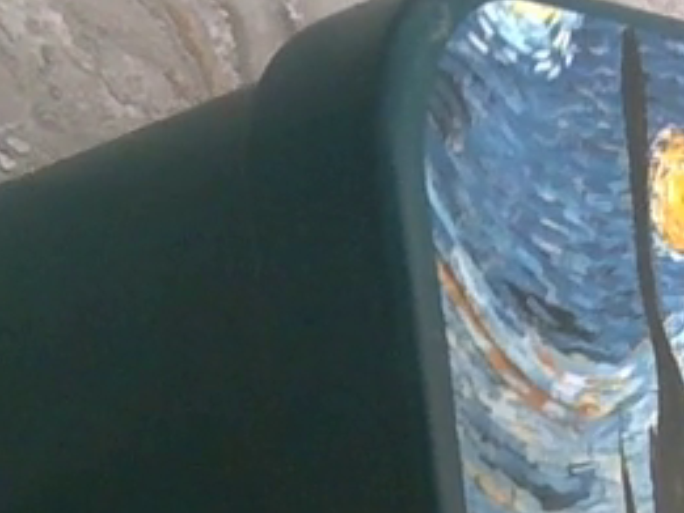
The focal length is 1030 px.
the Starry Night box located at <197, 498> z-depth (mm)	85
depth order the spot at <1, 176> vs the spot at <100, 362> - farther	spot at <1, 176>
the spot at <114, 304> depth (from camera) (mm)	93
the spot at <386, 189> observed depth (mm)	71
